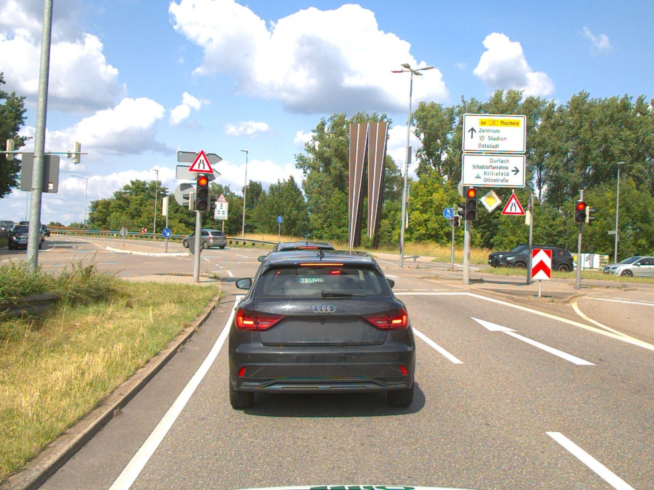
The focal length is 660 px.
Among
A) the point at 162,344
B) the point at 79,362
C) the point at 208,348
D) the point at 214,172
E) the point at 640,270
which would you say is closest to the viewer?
the point at 79,362

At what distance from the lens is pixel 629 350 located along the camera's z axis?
976 centimetres

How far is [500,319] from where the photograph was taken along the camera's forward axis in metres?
12.9

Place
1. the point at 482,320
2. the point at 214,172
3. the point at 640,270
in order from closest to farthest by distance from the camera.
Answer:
1. the point at 482,320
2. the point at 214,172
3. the point at 640,270

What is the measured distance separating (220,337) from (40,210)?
11.7 feet

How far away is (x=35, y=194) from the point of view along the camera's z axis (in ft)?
34.8

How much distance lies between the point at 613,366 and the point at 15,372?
7036 millimetres

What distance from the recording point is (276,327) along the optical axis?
5717mm

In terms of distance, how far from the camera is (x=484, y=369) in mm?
7957

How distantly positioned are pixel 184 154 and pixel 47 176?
37.3 feet

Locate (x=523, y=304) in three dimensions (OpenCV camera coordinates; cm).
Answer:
(475, 137, 1598)

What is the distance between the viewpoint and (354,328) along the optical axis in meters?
5.81

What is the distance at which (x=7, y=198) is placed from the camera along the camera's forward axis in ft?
219

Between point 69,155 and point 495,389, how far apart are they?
36066 mm

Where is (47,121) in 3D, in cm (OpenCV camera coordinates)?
(-460, -194, 1085)

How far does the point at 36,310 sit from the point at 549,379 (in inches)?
288

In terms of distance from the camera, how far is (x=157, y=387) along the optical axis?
23.0 ft

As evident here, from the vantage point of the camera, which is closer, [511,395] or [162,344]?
[511,395]

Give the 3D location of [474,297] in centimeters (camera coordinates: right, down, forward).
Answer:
(397, 134, 1775)

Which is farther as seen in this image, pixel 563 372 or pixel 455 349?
pixel 455 349

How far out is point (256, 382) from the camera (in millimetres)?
5582

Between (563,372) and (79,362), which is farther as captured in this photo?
(563,372)

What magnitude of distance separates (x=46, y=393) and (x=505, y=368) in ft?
17.1
